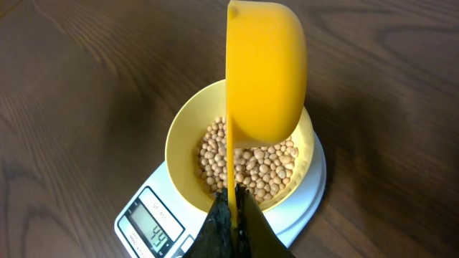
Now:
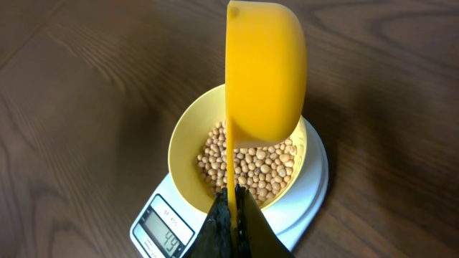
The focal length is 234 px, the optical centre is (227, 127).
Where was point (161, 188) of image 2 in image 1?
[151, 181]
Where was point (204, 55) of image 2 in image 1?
[205, 46]
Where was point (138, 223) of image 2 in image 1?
[124, 215]
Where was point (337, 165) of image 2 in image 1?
[333, 170]
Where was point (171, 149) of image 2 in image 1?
[168, 141]
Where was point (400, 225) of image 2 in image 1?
[391, 234]
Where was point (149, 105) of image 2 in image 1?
[142, 92]
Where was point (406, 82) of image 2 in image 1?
[406, 94]
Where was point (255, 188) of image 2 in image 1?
[253, 188]
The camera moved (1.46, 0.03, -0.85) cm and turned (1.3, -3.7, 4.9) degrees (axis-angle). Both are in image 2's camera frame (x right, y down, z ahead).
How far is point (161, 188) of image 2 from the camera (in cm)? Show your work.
Match in image 1: (151, 181)
Lens distortion: small
With the camera's turn undone = (151, 181) rotated by (-1.3, 3.7, -4.9) degrees = (172, 191)
Disparity in x = 172 - 161 = 11 px
Pixels from centre = 172 - 227 = -55 px
Depth = (focal length · move right - pixels from centre · move ahead) / disparity = (234 · 1.46 - (-55) · (-0.85)) / 11 = (341.64 - 46.75) / 11 = 294.89 / 11 = 26.8 cm
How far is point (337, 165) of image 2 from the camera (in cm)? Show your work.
Match in image 1: (333, 170)
Lens distortion: small
With the camera's turn undone = (333, 170) rotated by (-1.3, 3.7, -4.9) degrees = (356, 167)
Disparity in x = 356 - 337 = 19 px
Pixels from centre = 356 - 227 = 129 px
Depth = (focal length · move right - pixels from centre · move ahead) / disparity = (234 · 1.46 - 129 · (-0.85)) / 19 = (341.64 - (-109.65)) / 19 = 451.29 / 19 = 23.8 cm
